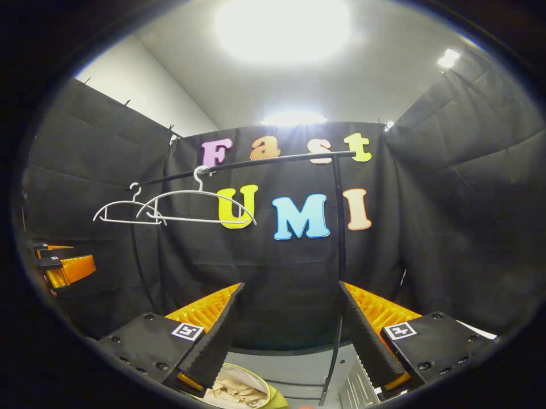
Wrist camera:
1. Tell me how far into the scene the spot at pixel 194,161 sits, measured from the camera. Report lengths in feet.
4.4 feet.
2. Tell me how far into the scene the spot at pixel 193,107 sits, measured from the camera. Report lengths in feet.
7.6 feet.
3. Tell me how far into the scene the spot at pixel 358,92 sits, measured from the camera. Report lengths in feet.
6.4 feet.
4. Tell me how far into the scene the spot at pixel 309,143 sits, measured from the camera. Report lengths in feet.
4.0 feet.
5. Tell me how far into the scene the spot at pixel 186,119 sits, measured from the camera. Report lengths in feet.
7.4 feet.
